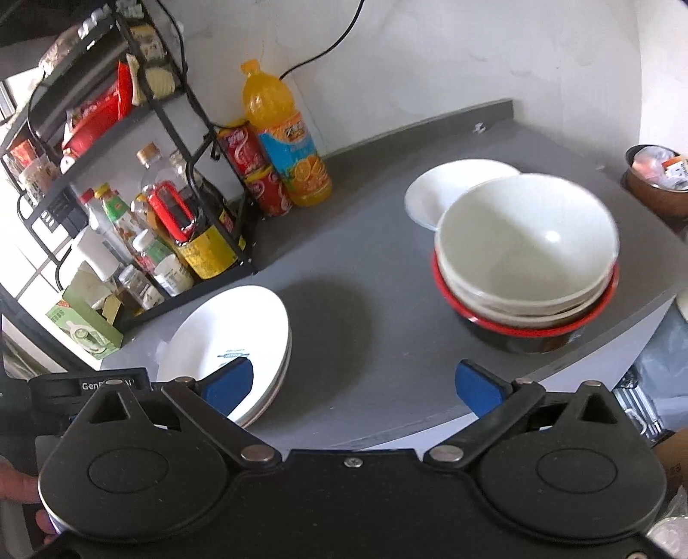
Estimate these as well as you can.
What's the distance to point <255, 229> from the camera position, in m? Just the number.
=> 0.585
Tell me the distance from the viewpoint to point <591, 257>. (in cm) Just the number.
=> 20.8
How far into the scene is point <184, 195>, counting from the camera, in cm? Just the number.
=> 41.0
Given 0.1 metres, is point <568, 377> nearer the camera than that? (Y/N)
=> N
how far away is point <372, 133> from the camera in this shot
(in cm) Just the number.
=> 57.6
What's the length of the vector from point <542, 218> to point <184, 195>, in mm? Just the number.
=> 457
